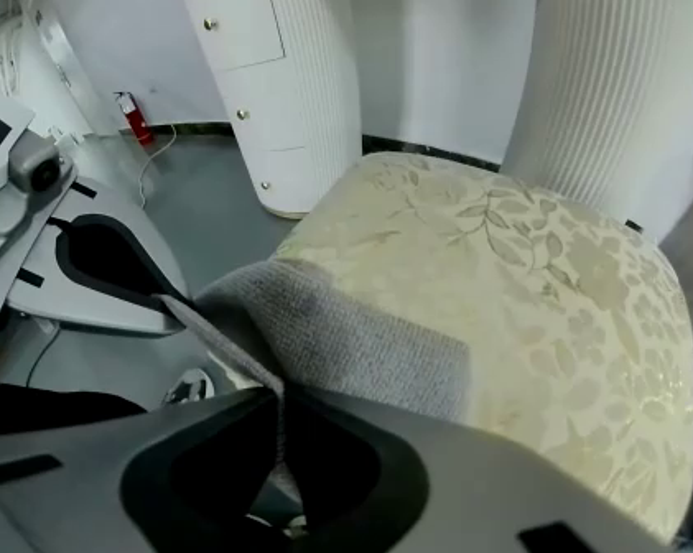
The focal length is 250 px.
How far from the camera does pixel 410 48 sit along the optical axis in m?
0.633

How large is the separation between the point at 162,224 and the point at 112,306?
3.421ft

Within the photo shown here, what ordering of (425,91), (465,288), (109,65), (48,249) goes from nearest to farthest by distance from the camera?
(48,249) → (465,288) → (425,91) → (109,65)

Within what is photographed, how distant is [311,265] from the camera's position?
0.153 meters

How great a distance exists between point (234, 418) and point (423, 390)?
0.091m

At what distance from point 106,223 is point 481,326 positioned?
0.231 metres

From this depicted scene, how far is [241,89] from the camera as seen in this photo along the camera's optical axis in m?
0.458

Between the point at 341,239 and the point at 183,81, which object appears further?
the point at 183,81

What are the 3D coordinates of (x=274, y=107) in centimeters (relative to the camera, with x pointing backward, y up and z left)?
(-49.9, 40.4, 15.3)

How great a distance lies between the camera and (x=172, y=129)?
1359mm

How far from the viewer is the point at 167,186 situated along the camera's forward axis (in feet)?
3.385

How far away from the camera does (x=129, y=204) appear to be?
0.118m

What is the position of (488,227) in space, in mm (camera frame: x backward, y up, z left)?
(-167, 31, -98)

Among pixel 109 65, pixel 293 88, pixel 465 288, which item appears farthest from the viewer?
pixel 109 65

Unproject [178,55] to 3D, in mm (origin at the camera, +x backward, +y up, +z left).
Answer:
(-850, 1231, 835)

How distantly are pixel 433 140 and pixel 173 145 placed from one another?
165.2 centimetres

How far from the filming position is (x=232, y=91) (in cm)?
46.7

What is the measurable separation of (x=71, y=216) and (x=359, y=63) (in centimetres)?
98.2

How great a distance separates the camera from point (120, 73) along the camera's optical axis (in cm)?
102.2

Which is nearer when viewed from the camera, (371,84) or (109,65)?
(371,84)

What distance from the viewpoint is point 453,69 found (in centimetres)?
64.5

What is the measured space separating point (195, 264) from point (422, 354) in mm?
823

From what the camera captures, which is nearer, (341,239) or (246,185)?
(341,239)
